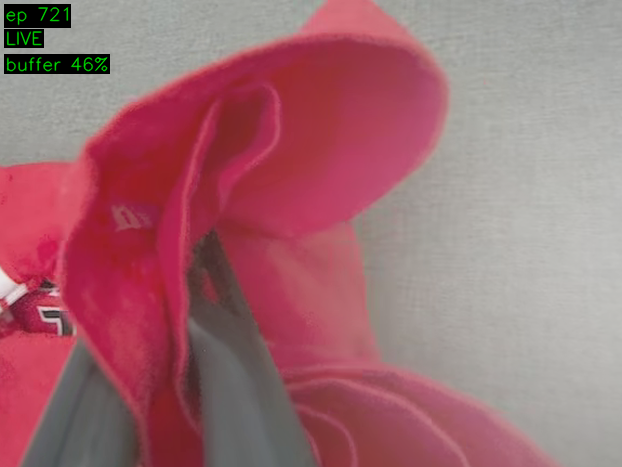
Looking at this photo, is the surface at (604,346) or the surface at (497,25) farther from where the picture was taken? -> The more distant is the surface at (497,25).
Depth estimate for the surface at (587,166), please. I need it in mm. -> 181 millimetres from the camera.
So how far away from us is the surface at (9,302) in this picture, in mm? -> Its depth is about 221 millimetres.
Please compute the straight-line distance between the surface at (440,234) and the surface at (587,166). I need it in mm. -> Estimated: 47 millimetres.
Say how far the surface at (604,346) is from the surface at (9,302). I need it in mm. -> Somewhere around 223 millimetres.
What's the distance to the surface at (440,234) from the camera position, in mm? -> 185 millimetres.
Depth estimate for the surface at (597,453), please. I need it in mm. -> I'd estimate 155 millimetres.
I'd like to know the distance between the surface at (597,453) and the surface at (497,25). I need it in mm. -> ~143 millimetres
